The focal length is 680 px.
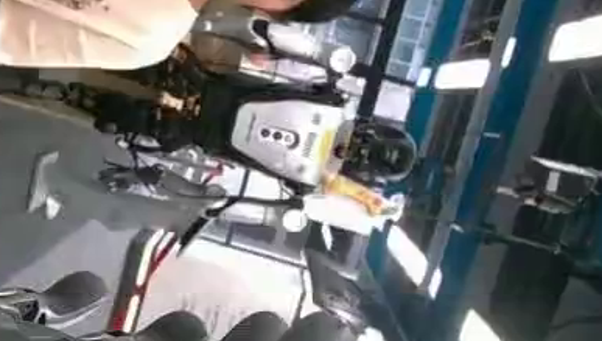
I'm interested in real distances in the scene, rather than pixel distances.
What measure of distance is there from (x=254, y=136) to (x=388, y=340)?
9.771 feet

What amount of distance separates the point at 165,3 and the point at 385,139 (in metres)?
1.365

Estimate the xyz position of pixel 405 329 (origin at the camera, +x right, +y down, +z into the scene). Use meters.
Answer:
(0.673, 1.061, 4.719)

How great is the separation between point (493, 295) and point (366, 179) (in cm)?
185.6

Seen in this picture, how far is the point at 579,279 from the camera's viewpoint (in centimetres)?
333.1

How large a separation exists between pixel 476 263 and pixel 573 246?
1.907 meters

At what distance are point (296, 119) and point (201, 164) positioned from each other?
1.474ft

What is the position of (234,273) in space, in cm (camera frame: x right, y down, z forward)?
(-54.7, 81.9, 539.9)

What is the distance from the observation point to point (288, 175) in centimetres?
220.5

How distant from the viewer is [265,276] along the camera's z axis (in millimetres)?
5438

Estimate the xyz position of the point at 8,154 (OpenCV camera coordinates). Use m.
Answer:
(-1.359, -0.070, 2.969)

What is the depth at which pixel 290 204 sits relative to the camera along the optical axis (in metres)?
2.316

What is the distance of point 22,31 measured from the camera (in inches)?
41.84

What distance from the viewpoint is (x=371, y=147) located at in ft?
7.655

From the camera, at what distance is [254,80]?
2.185 meters

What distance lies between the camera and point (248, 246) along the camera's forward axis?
534.3cm

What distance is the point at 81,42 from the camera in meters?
1.074
